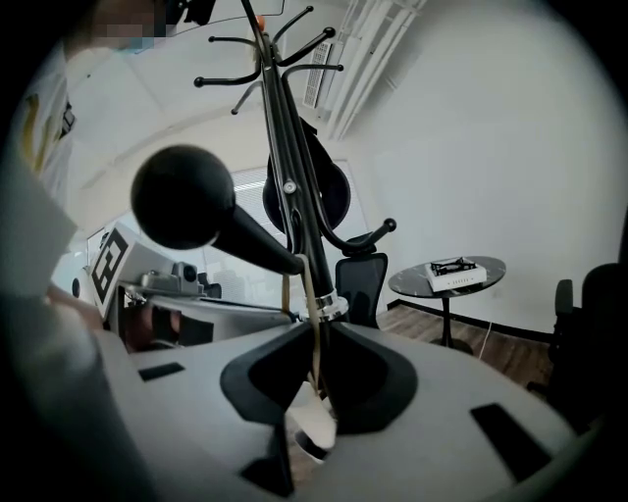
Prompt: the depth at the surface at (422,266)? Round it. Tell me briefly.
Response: Its depth is about 1.1 m.

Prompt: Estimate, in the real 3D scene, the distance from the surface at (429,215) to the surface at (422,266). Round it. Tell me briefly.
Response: Straight line: 0.6 m.

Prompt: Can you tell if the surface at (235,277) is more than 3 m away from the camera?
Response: No

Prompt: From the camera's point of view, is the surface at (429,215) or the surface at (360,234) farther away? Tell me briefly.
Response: The more distant is the surface at (360,234).

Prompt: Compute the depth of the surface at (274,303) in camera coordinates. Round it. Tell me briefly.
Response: I'd estimate 1.7 m.

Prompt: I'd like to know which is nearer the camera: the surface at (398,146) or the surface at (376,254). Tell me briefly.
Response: Closer: the surface at (376,254)

